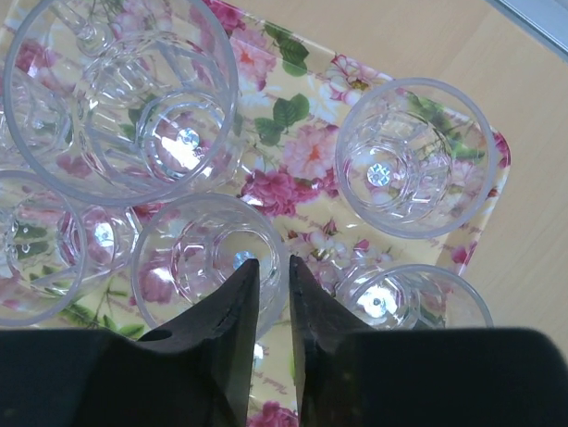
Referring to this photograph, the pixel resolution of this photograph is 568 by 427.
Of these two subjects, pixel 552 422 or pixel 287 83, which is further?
pixel 287 83

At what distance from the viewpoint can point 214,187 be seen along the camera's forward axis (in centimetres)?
21.7

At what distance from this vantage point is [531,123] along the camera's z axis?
21.5 centimetres

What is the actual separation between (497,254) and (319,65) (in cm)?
15.3

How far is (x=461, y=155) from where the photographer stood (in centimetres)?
21.2

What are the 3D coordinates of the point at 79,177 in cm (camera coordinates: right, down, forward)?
(-12.4, -2.2, 22.0)

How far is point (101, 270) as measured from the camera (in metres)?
0.220

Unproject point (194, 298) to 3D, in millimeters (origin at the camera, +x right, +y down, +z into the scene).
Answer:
(-53, 51, 218)

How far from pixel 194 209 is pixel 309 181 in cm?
6.9

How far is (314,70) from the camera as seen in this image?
216 millimetres

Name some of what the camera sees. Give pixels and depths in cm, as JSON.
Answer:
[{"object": "tray", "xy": [302, 156], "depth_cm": 21.6}, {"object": "big fluted tumbler", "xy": [127, 95], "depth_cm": 21.9}]

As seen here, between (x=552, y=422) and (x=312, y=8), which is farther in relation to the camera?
(x=312, y=8)

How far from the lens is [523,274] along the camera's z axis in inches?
8.45

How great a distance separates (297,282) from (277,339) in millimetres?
118

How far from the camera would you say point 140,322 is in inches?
8.66

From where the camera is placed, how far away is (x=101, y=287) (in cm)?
22.1

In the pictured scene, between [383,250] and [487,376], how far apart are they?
0.187 metres
